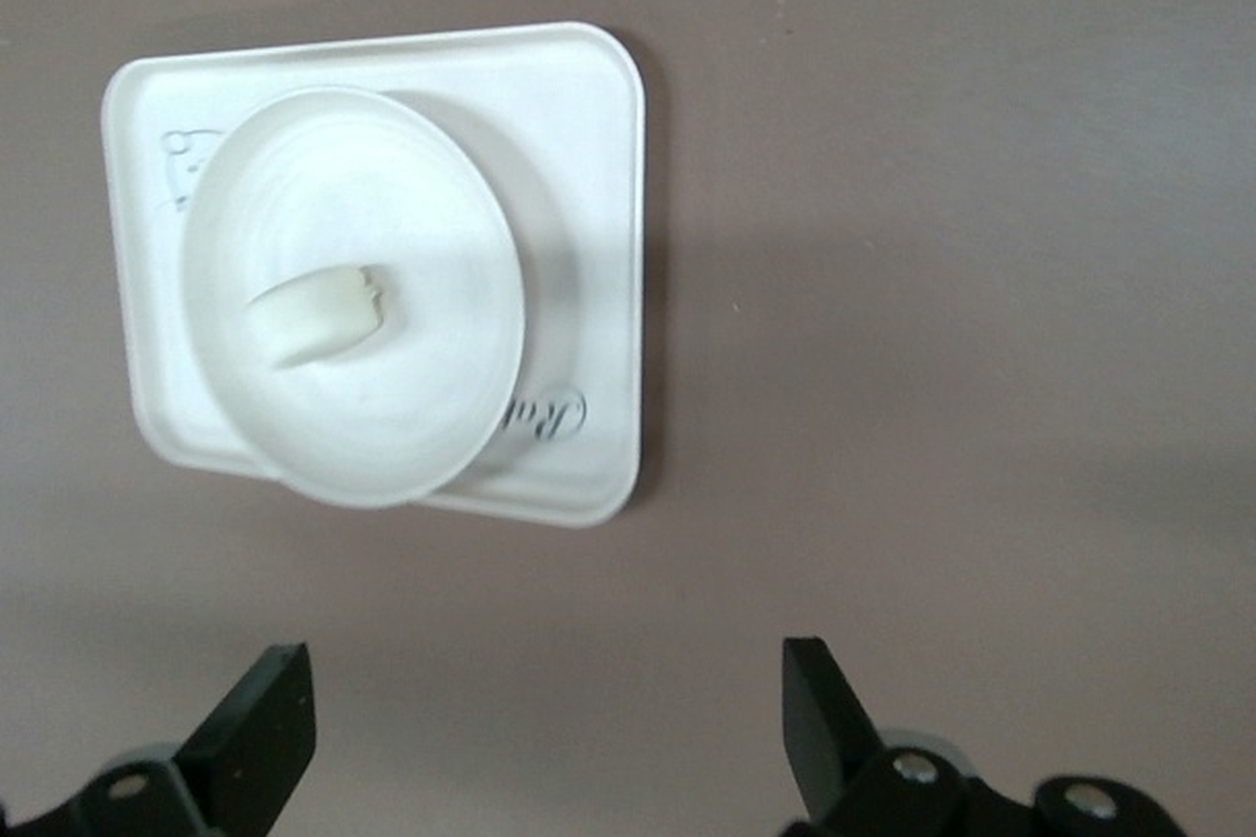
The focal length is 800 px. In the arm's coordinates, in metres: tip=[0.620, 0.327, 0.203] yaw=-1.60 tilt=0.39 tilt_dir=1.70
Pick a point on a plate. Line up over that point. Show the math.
Plate: pixel (337, 176)
Spot straight below the gripper: (747, 424)
Error right in the image ≈ -0.205 m
Error up in the image ≈ 0.112 m
Image right, in the arm's axes = (cos(yaw), sin(yaw)) = (cos(-1.60), sin(-1.60)) = (-0.029, -1.000)
Image up, in the arm's axes = (-sin(yaw), cos(yaw)) = (1.000, -0.029)
Move = error right × image right + error up × image up = -0.205 × (-0.029, -1.000) + 0.112 × (1.000, -0.029) = (0.118, 0.202) m
New position = tip + move = (0.620, 0.327) + (0.118, 0.202) = (0.738, 0.529) m
Length of the move = √(0.118² + 0.202²) = 0.234 m
Lined up already (within 0.02 m)? 0.234 ≥ 0.02, so no
